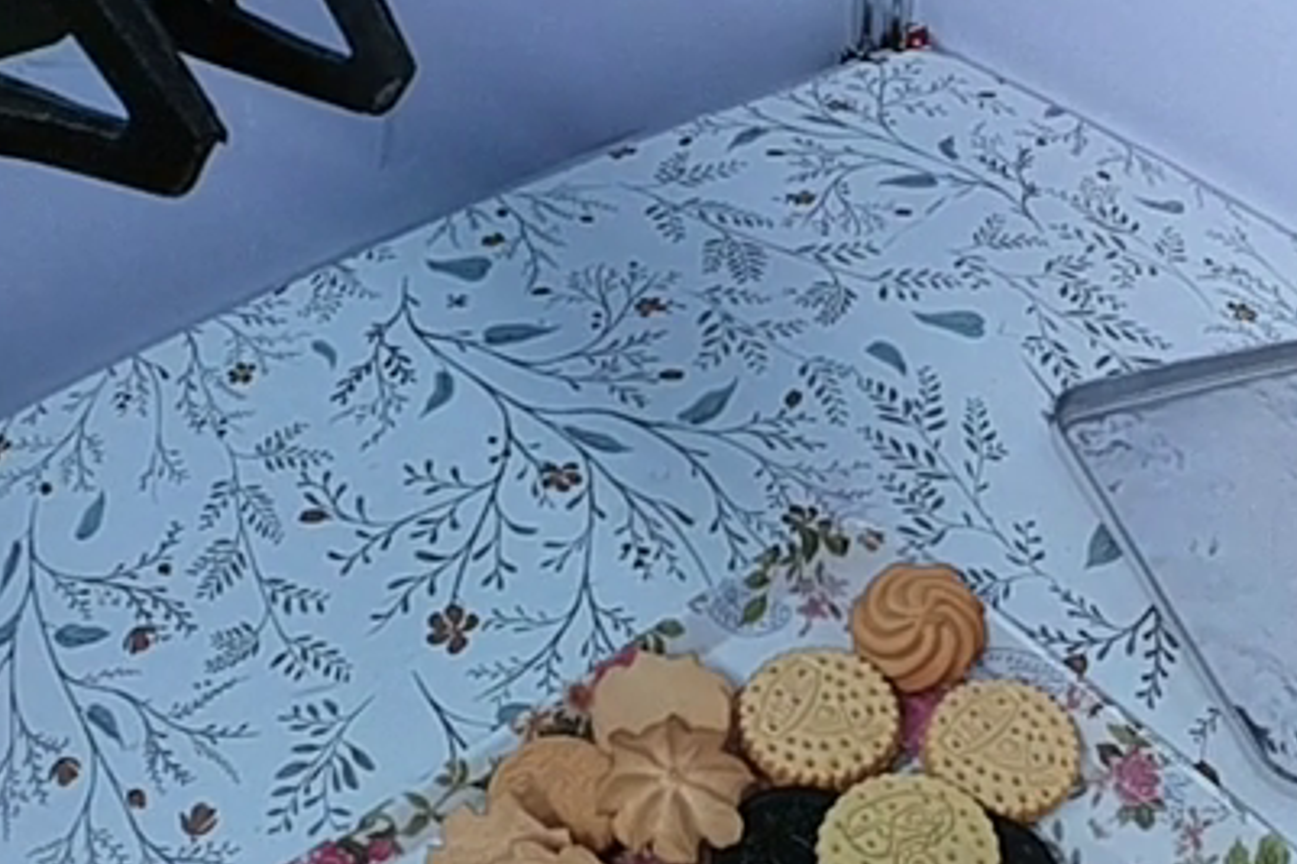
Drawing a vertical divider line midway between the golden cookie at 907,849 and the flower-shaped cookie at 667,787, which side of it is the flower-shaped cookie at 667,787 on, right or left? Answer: left
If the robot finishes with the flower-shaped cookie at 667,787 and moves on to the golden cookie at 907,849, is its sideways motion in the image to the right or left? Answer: right
